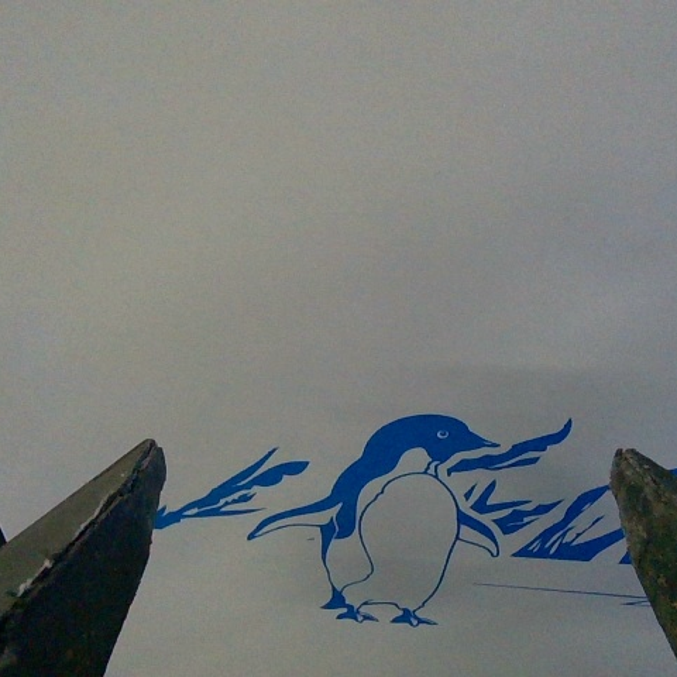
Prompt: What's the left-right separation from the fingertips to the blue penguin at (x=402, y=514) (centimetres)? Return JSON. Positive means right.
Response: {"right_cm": 1.9}

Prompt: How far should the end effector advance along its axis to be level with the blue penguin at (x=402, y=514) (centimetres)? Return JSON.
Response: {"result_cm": 8.9}

